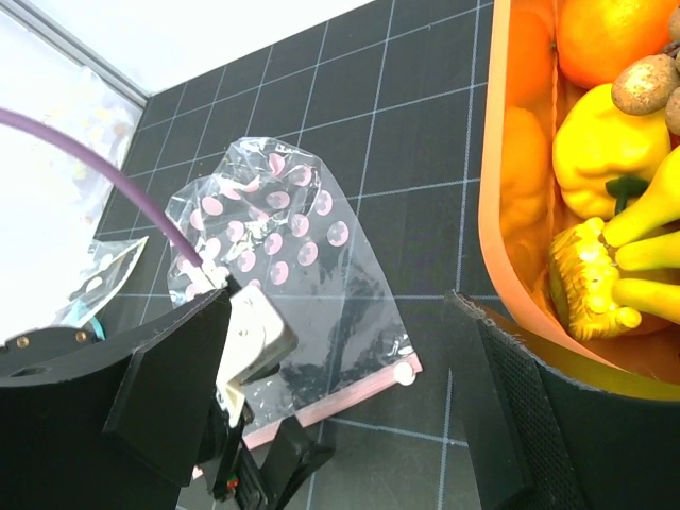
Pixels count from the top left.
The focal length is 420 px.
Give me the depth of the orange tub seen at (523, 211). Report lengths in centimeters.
Relative to the camera, the orange tub seen at (523, 211) sits at a depth of 20.2 cm.
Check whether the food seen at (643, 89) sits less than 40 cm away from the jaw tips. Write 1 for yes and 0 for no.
1
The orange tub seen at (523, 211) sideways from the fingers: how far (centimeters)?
The sideways correction needed to align the end effector with the orange tub seen at (523, 211) is 9.1 cm to the right.
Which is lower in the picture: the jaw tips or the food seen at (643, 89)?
The jaw tips are lower in the picture.
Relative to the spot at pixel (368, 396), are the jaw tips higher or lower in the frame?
In the frame, the jaw tips appear higher than the spot at pixel (368, 396).
